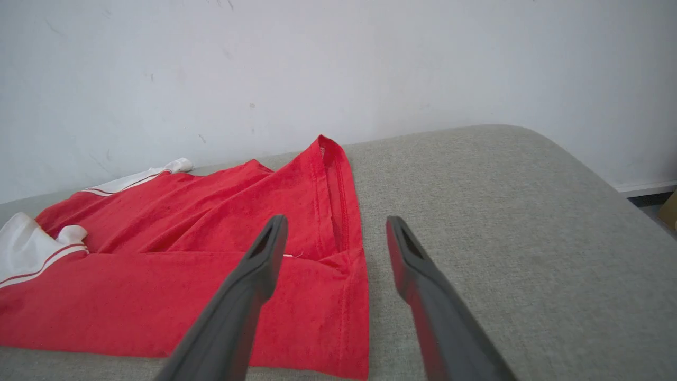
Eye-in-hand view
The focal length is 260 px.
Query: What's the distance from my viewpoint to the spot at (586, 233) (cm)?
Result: 21.2 cm
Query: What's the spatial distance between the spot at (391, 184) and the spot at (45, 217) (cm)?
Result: 44.6 cm
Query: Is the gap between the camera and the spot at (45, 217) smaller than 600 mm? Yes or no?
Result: Yes
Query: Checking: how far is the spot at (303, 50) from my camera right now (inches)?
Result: 16.4 in
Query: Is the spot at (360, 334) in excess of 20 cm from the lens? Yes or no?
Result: No
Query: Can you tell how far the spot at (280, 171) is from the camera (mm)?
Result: 313 mm
